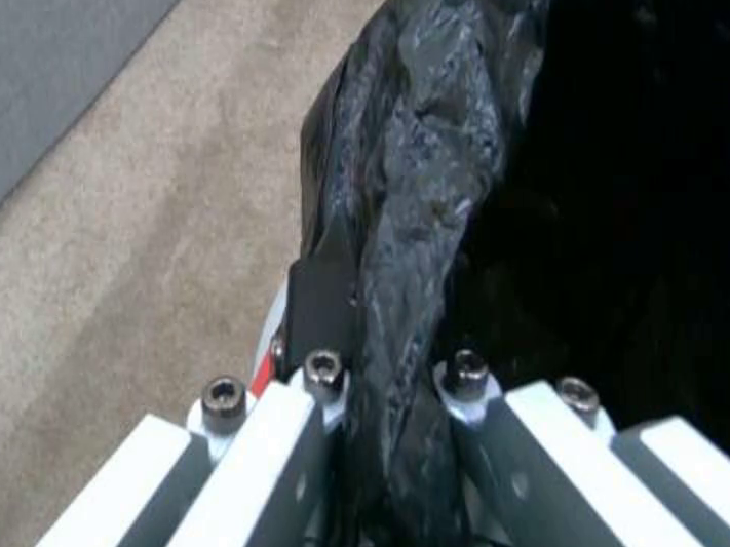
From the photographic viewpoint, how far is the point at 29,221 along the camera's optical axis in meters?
0.477

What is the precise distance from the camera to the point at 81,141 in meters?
0.537

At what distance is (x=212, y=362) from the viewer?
457 millimetres

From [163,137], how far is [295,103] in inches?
6.71

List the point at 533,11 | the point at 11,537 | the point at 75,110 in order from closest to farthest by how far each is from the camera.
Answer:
the point at 533,11, the point at 11,537, the point at 75,110

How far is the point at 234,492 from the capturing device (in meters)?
0.071

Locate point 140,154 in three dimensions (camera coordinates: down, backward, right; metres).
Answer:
(-0.102, -0.547, -0.257)

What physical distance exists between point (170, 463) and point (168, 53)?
0.647m

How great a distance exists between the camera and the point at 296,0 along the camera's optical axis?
29.28 inches

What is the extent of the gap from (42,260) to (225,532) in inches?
19.59

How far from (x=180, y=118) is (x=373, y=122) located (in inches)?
20.82

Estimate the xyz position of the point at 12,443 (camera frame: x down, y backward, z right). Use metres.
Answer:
(0.106, -0.386, -0.289)

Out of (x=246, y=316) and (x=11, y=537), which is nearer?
(x=11, y=537)

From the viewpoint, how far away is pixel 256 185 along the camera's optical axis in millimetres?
565

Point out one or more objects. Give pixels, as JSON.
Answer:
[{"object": "crinkled black liner", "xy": [431, 148]}]

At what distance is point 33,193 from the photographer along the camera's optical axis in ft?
1.611

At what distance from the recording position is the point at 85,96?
54.5 cm

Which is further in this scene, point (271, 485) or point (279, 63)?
point (279, 63)
